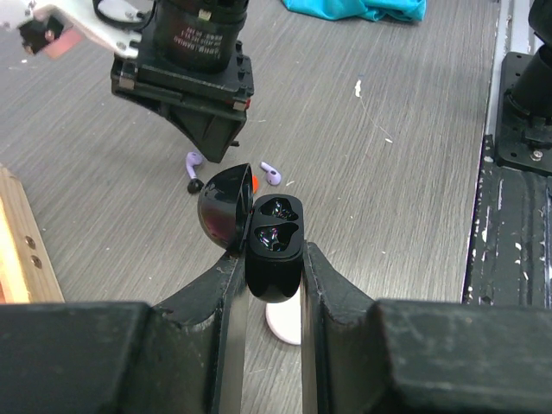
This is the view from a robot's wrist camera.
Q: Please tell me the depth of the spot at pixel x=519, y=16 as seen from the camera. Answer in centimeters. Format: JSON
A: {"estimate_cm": 50}
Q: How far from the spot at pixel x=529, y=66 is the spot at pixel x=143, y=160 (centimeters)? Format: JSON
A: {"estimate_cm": 43}
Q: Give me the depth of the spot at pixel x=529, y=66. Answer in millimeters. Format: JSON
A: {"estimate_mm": 360}
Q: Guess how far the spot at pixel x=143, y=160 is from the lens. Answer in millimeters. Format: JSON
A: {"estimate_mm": 364}
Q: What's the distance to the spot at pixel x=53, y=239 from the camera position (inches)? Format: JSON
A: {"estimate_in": 12}
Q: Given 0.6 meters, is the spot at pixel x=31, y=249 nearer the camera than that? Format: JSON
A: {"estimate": true}
